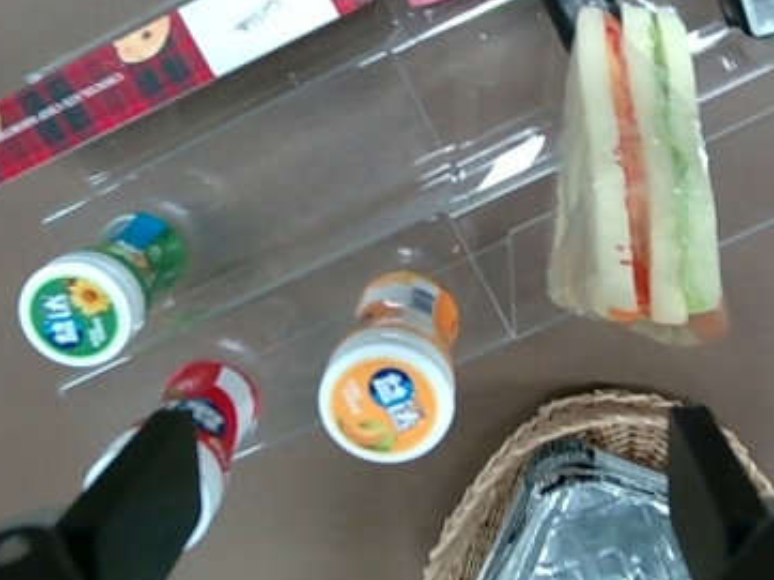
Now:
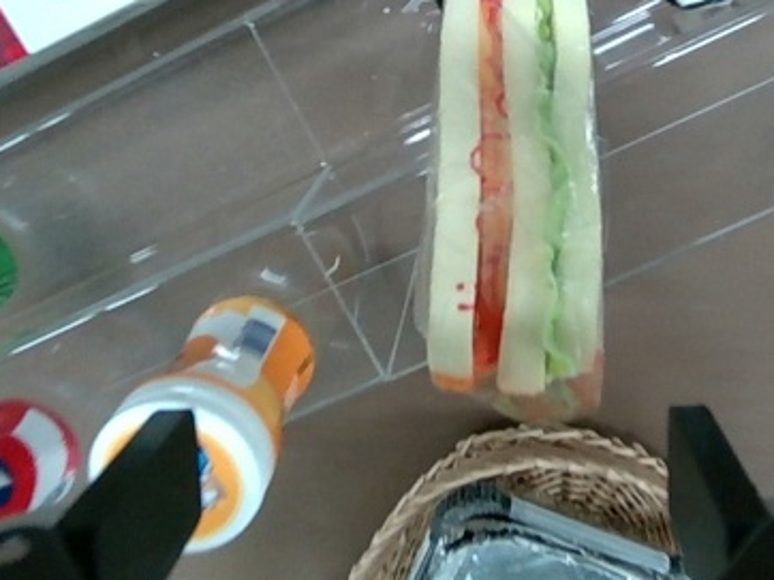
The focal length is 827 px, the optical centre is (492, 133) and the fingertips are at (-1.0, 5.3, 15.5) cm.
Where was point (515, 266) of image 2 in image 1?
[656, 233]
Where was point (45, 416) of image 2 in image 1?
[235, 371]
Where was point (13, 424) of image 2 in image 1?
[214, 377]
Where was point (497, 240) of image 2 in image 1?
[640, 215]
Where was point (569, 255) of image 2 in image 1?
[694, 225]
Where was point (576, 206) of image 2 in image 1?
[695, 190]
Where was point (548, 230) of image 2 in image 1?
[677, 207]
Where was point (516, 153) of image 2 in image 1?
[647, 150]
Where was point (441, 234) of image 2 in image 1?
[601, 211]
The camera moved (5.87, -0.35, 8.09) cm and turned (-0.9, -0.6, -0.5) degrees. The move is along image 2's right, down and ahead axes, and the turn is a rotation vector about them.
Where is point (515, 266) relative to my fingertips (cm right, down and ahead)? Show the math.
Match in image 1: (656, 233)
Lens distortion: small
With the camera's turn undone = (656, 233) rotated by (0.9, 0.6, 0.5) degrees = (664, 222)
Disparity in x = 664 - 515 = 149 px
Pixels from centre = 664 - 492 = 172 px
Depth = (focal length · move right - pixels from centre · move ahead) / disparity = (827 · 5.87 - 172 · 8.09) / 149 = (4854.49 - 1391.48) / 149 = 3463.01 / 149 = 23.2 cm
Right of the camera = (x - centre x) · depth / focal length = (515 - 492) · 23.2 / 827 = 0.6 cm
Down from the camera = (y - centre y) · depth / focal length = (266 - 133) · 23.2 / 827 = 3.7 cm
From the fingertips = (right, down, depth) - fingertips = (0.6, 3.7, 23.2) - (-1.0, 5.3, 15.5) = (1.6, -1.6, 7.7) cm
Between the fingers? no
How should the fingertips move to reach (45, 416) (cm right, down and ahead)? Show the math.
Match in image 1: (235, 371)
Lens distortion: small
With the camera's turn undone = (235, 371) rotated by (0.9, 0.6, 0.5) degrees = (244, 354)
Disparity in x = 244 - 45 = 199 px
Pixels from centre = 244 - 492 = -248 px
Depth = (focal length · move right - pixels from centre · move ahead) / disparity = (827 · 5.87 - (-248) · 8.09) / 199 = (4854.49 - (-2006.32)) / 199 = 6860.81 / 199 = 34.5 cm
Right of the camera ≈ -18.9 cm
Down from the camera ≈ 11.9 cm
From the fingertips = (right, down, depth) - fingertips = (-18.9, 11.9, 34.5) - (-1.0, 5.3, 15.5) = (-17.9, 6.6, 19.0) cm
Between the fingers? no
